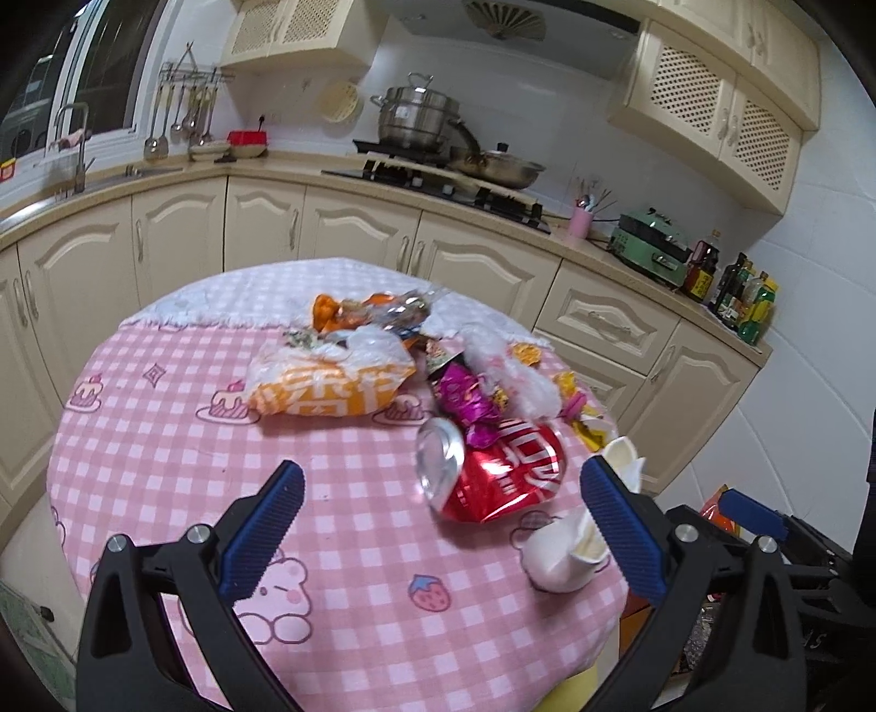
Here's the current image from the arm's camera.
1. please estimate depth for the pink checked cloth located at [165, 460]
About 17.0 cm.
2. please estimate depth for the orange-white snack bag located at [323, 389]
About 23.2 cm.
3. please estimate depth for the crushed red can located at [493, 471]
About 21.1 cm.
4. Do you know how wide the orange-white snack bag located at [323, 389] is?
roughly 5.9 cm
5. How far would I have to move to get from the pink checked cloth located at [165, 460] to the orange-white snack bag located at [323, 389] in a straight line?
Looks like 13.4 cm.
